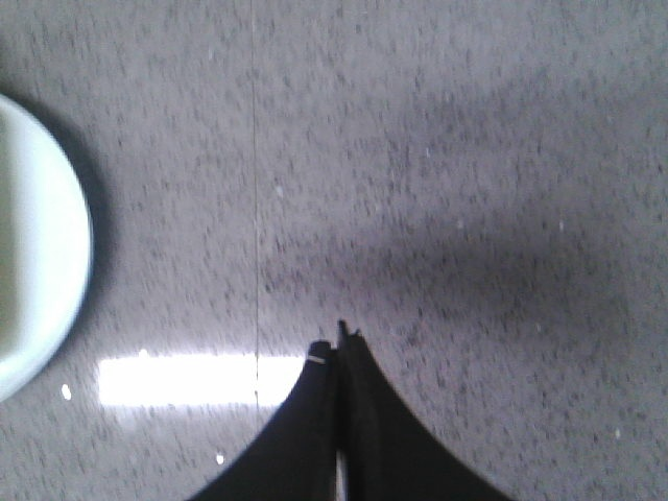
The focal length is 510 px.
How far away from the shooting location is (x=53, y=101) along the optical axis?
11.56 inches

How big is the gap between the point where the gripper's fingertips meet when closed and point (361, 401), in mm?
31

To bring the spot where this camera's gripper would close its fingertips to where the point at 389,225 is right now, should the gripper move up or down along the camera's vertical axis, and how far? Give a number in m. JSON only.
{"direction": "up", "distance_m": 0.039}

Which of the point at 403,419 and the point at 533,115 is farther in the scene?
the point at 533,115

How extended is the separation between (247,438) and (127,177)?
0.157m

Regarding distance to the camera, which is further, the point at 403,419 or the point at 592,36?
the point at 592,36

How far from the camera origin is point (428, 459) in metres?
0.069

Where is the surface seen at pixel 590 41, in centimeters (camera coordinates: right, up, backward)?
(14.0, 10.6, -27.9)

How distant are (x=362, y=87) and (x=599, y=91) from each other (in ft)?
0.415

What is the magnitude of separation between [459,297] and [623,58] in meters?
0.155

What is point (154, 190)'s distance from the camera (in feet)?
0.941

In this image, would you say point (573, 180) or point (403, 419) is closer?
point (403, 419)

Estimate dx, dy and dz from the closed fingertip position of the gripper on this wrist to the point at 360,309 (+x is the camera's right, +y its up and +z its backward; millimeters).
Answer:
(13, -6, -159)

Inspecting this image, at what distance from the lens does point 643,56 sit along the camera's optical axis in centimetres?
27.7

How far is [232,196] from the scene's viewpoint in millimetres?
284

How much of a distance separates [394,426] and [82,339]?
25.3cm

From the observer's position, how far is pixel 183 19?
29.3 cm

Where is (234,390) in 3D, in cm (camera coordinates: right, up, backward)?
(-5.2, -8.2, -27.7)

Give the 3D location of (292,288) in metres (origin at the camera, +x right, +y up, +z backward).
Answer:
(-0.021, -0.027, -0.279)

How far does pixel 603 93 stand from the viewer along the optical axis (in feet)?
0.909

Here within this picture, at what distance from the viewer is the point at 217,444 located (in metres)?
0.275

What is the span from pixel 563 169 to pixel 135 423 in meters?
0.266

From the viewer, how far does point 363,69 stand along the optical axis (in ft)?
0.935

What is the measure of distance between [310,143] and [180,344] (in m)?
0.131

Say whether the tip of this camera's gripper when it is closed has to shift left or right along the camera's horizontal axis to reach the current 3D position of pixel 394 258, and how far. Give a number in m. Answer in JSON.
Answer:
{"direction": "right", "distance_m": 0.031}
